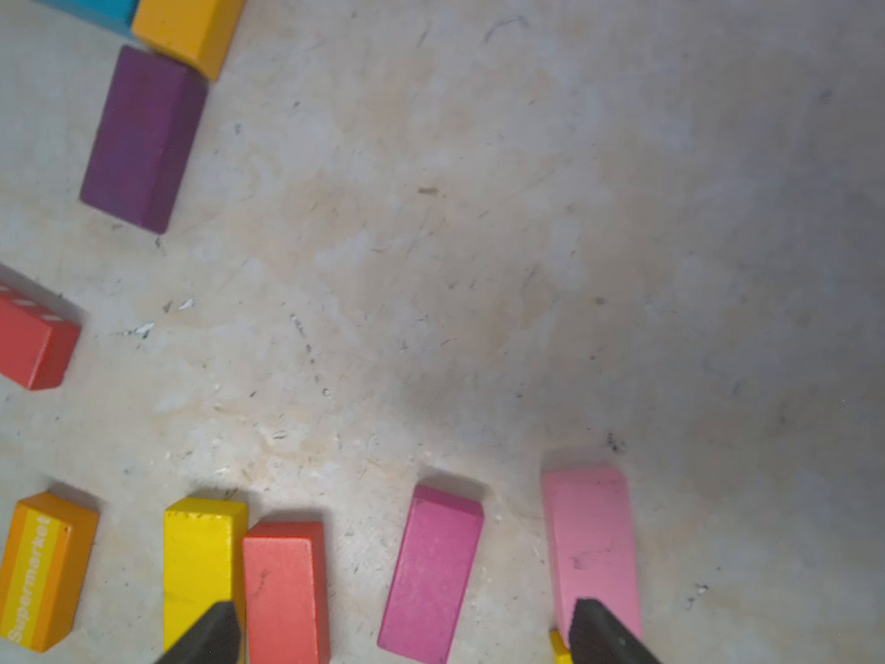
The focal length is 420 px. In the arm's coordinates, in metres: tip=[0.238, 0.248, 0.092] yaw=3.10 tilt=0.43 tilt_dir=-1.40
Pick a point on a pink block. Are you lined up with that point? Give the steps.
Pink block: pixel (590, 543)
Spot straight below the gripper: (429, 498)
Gap right in the picture: about 0.060 m
Gap up in the picture: about -0.014 m
Picture right, in the arm's axes = (cos(yaw), sin(yaw)) = (cos(3.10), sin(3.10)) = (-0.999, 0.042)
Picture up, in the arm's axes = (-sin(yaw), cos(yaw)) = (-0.042, -0.999)
Move = gap right * picture right + gap up * picture up = 0.060 * (-0.999, 0.042) + (-0.014) * (-0.042, -0.999) = (-0.059, 0.017) m
Goal = tip + move = (0.238, 0.248) + (-0.059, 0.017) = (0.179, 0.265) m
Length of the move = sqrt((-0.059)^2 + 0.017^2) = 0.061 m
Lined up (within 0.02 m)? 0.061 >= 0.02, so no
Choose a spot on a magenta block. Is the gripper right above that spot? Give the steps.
Magenta block: pixel (430, 574)
Spot straight below the gripper: (429, 498)
Gap right in the picture: about 0.001 m
Gap up in the picture: about -0.028 m
Picture right, in the arm's axes = (cos(yaw), sin(yaw)) = (cos(3.10), sin(3.10)) = (-0.999, 0.042)
Picture up, in the arm's axes = (-sin(yaw), cos(yaw)) = (-0.042, -0.999)
Move = gap right * picture right + gap up * picture up = 0.001 * (-0.999, 0.042) + (-0.028) * (-0.042, -0.999) = (0.000, 0.028) m
Goal = tip + move = (0.238, 0.248) + (0.000, 0.028) = (0.238, 0.276) m
Length of the move = sqrt(0.000^2 + 0.028^2) = 0.028 m
Lined up (within 0.02 m)? 0.028 >= 0.02, so no
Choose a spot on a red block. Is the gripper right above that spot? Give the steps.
Red block: pixel (284, 604)
Spot straight below the gripper: (429, 498)
Gap right in the picture: about -0.057 m
Gap up in the picture: about -0.042 m
Picture right, in the arm's axes = (cos(yaw), sin(yaw)) = (cos(3.10), sin(3.10)) = (-0.999, 0.042)
Picture up, in the arm's axes = (-sin(yaw), cos(yaw)) = (-0.042, -0.999)
Move = gap right * picture right + gap up * picture up = -0.057 * (-0.999, 0.042) + (-0.042) * (-0.042, -0.999) = (0.059, 0.040) m
Goal = tip + move = (0.238, 0.248) + (0.059, 0.040) = (0.297, 0.288) m
Length of the move = sqrt(0.059^2 + 0.040^2) = 0.071 m
Lined up (within 0.02 m)? 0.071 >= 0.02, so no
